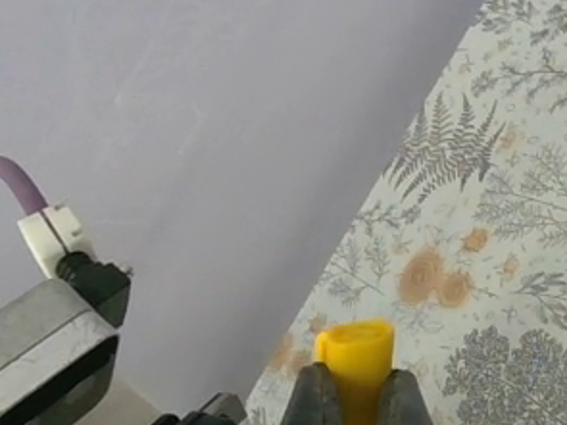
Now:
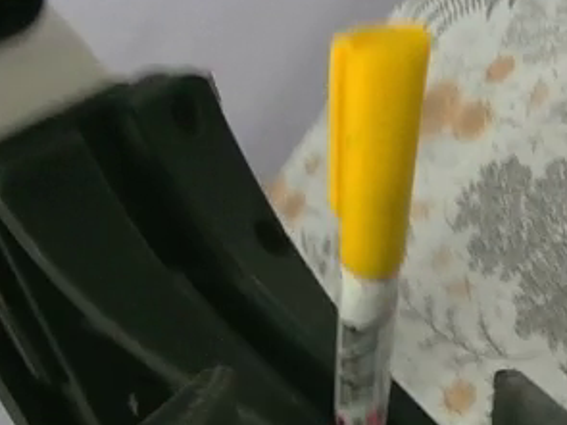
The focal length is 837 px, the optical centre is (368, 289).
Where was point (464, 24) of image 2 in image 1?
[441, 193]
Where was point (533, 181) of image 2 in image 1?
[510, 351]
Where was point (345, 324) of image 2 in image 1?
moved
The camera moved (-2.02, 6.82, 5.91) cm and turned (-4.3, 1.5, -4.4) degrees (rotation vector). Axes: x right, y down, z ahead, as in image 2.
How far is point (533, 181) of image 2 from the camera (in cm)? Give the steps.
In image 1: (510, 351)
Lens distortion: small
With the camera's turn undone = (510, 351) rotated by (4.3, -1.5, 4.4) degrees = (484, 298)
Parallax in y = 298 - 181 = 117 px
Pixels from centre = 298 - 289 = 9 px
Depth = (focal length * move down - pixels from centre * move ahead) / parallax = (837 * 6.82 - 9 * 5.91) / 117 = (5708.34 - 53.19) / 117 = 5655.15 / 117 = 48.3 cm
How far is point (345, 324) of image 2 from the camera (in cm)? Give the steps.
In image 1: it moved, so can't triangulate
Estimated depth: about 14.6 cm
